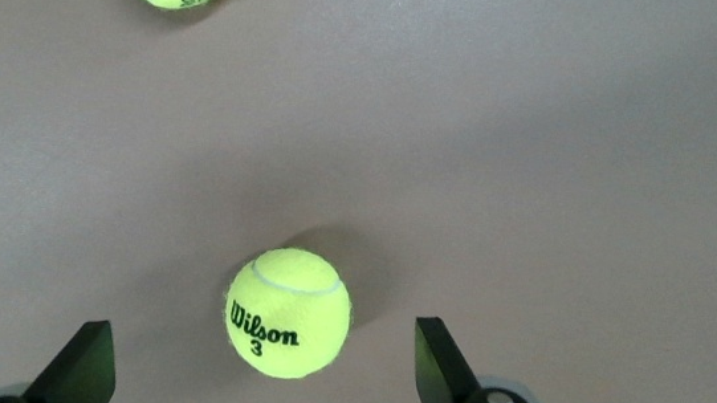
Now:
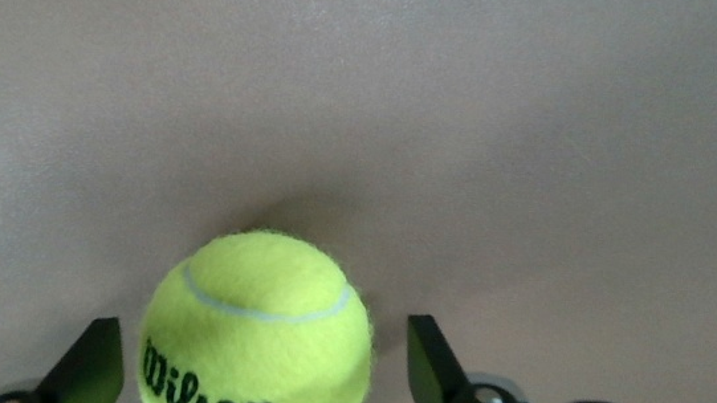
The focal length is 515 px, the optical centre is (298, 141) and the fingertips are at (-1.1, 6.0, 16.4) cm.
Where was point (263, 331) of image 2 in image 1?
[293, 297]
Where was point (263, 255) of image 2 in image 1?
[294, 260]
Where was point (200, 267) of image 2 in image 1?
[262, 263]
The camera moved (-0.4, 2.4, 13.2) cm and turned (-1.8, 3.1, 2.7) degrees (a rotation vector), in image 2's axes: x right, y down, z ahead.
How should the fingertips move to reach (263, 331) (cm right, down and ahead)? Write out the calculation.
In image 1: (293, 297)
Lens distortion: too large to triangulate
Depth ≈ 12.8 cm
Right of the camera = (x - centre x) · depth / focal length = (263 - 298) · 12.8 / 515 = -0.9 cm
Down from the camera = (y - centre y) · depth / focal length = (331 - 141) · 12.8 / 515 = 4.7 cm
From the fingertips = (right, down, depth) - fingertips = (-0.9, 4.7, 12.8) - (-1.1, 6.0, 16.4) = (0.2, -1.3, -3.6) cm
Would the fingertips close on that exact spot? maybe
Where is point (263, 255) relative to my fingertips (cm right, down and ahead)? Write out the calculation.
In image 1: (294, 260)
Lens distortion: small, but the parallax is too slight for a reliable depth
Depth ≈ 14.6 cm
Right of the camera = (x - centre x) · depth / focal length = (263 - 298) · 14.6 / 515 = -1.0 cm
Down from the camera = (y - centre y) · depth / focal length = (255 - 141) · 14.6 / 515 = 3.2 cm
From the fingertips = (right, down, depth) - fingertips = (-1.0, 3.2, 14.6) - (-1.1, 6.0, 16.4) = (0.1, -2.8, -1.8) cm
Would the fingertips close on that exact spot? no
